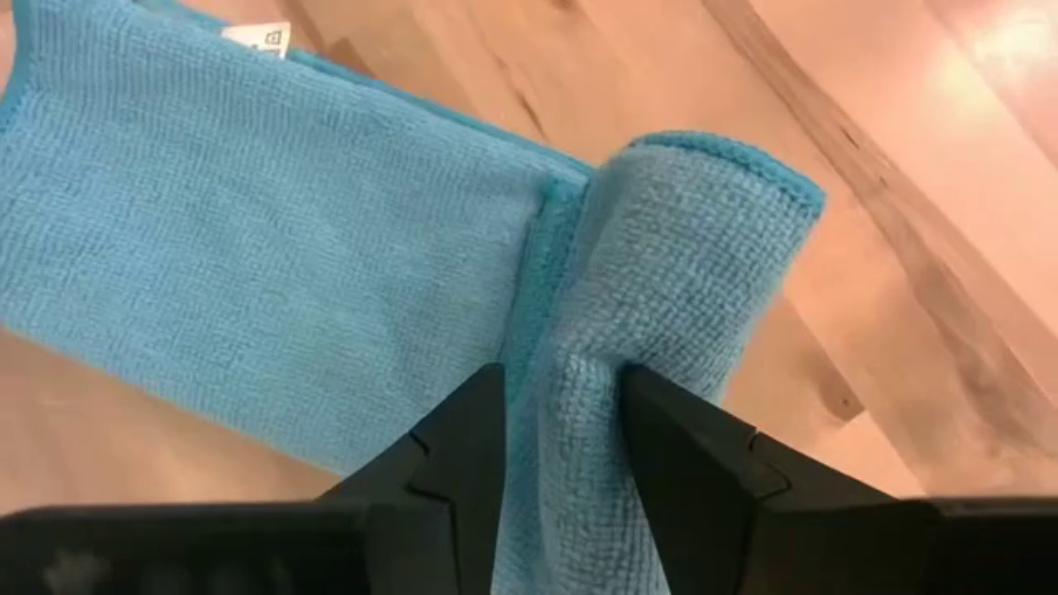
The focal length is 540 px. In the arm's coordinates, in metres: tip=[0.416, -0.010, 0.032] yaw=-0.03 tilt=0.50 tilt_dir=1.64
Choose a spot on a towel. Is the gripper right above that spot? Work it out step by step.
Towel: pixel (265, 248)
Spot straight below the gripper: (578, 386)
Gap right in the image ≈ -0.085 m
Gap up in the image ≈ 0.036 m
Image right, in the arm's axes = (cos(yaw), sin(yaw)) = (cos(-0.03), sin(-0.03)) = (1.000, -0.030)
Image up, in the arm's axes = (-sin(yaw), cos(yaw)) = (0.030, 1.000)
Move = gap right * image right + gap up * image up = -0.085 * (1.000, -0.030) + 0.036 * (0.030, 1.000) = (-0.084, 0.039) m
Goal = tip + move = (0.416, -0.010) + (-0.084, 0.039) = (0.332, 0.029) m
Length of the move = sqrt((-0.084)^2 + 0.039^2) = 0.093 m
Lined up (within 0.02 m)? 0.093 >= 0.02, so no
